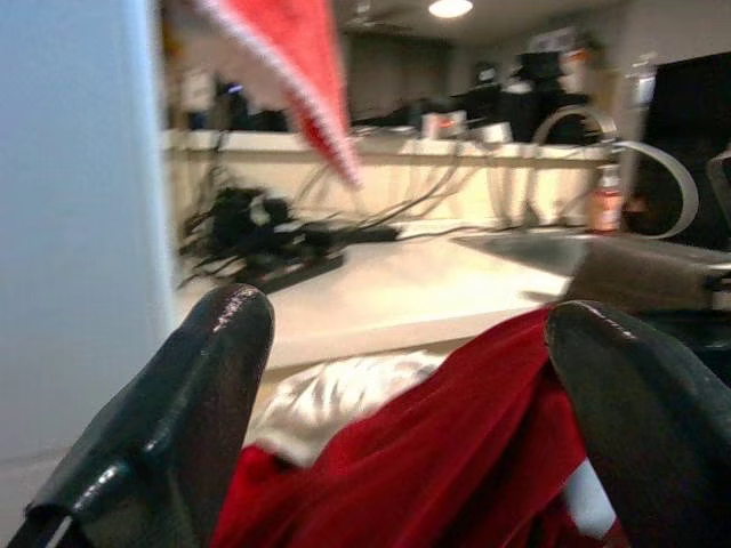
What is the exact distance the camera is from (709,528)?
0.061 meters

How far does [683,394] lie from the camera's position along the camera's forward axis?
6.6 cm

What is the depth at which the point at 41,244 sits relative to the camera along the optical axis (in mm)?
224

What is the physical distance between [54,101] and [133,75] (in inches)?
1.45

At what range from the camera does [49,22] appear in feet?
0.673

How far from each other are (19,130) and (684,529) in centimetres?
26.8

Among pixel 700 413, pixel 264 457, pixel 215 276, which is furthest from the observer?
pixel 215 276

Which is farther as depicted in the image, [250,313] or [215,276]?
[215,276]

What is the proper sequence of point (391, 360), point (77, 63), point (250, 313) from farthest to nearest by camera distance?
point (391, 360)
point (77, 63)
point (250, 313)

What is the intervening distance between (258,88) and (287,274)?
45.2 centimetres

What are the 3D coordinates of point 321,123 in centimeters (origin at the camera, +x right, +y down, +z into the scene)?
(-3.7, -11.2, 34.8)

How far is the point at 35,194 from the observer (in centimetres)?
21.8

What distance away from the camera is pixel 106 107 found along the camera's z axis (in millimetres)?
224

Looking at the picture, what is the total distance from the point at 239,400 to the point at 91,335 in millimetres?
211

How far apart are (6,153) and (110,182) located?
0.138 ft

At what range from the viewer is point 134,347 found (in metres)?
0.258

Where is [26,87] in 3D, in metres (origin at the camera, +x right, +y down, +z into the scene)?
(-0.154, -0.084, 0.207)

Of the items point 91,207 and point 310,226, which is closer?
point 91,207

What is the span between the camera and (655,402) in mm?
70

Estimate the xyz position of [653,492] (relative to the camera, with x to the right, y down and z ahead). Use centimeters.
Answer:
(4.3, 3.3, 7.0)

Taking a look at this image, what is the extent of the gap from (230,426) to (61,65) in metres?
0.217

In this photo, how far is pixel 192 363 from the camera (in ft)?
0.222

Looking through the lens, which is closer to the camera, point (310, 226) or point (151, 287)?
point (151, 287)
